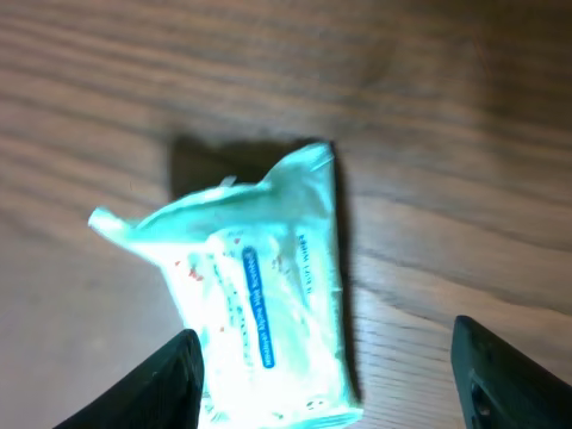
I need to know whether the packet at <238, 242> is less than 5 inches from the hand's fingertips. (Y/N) Y.
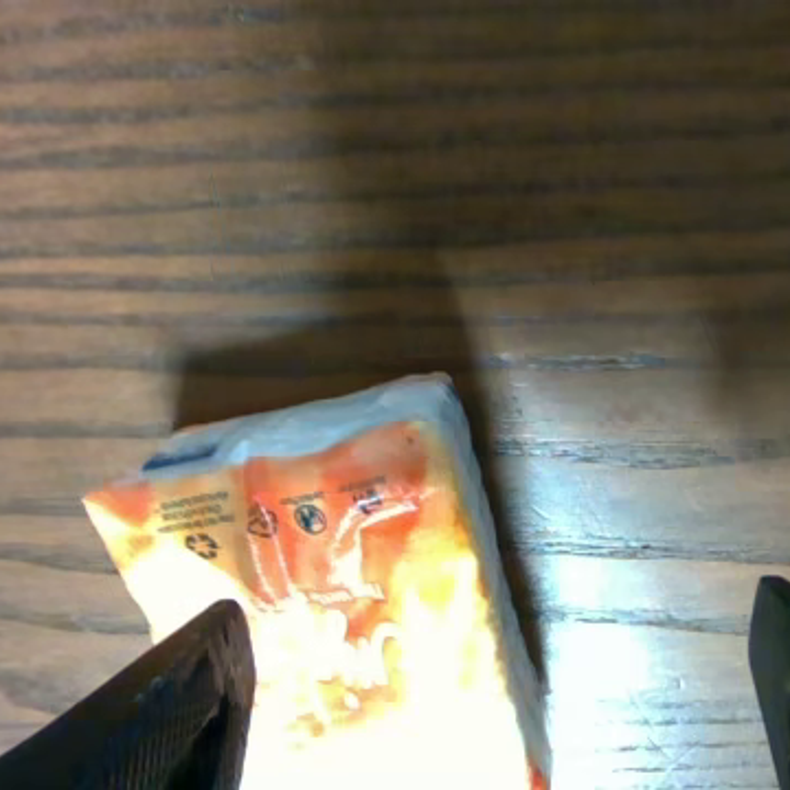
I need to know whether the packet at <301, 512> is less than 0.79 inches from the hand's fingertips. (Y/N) N.
